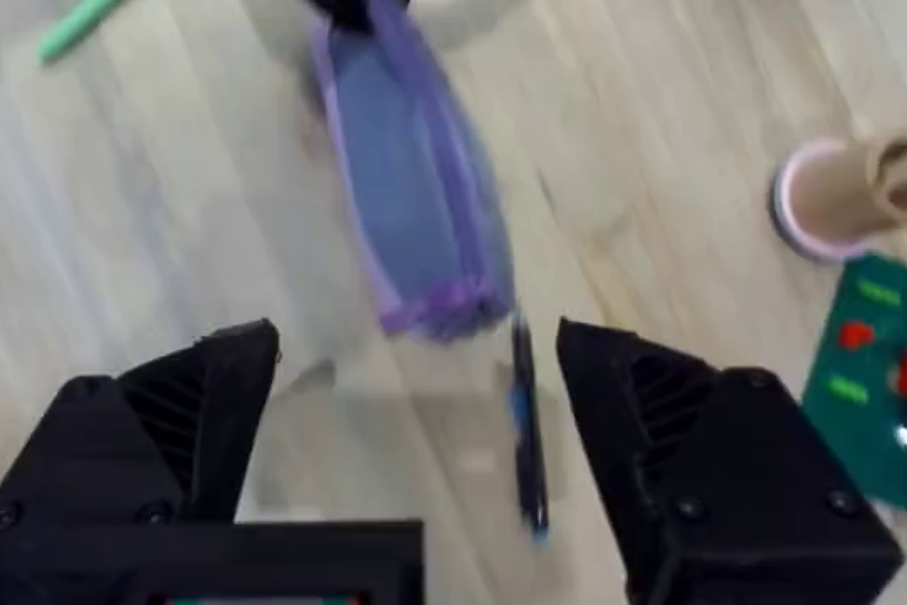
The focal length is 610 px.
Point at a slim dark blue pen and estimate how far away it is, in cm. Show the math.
Location: (524, 441)
Edge pixels: (516, 315), (536, 537)
Size in pixels = sqrt((536 - 516)**2 + (537 - 315)**2) = 223 px
True size ~ 13.8 cm
Depth = focal length * true size / size in pixels = 610 * 13.8 / 223 = 37.7 cm
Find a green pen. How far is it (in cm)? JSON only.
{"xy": [81, 26], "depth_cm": 37.9}
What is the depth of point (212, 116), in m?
0.389
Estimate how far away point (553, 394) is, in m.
0.393
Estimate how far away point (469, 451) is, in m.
0.386
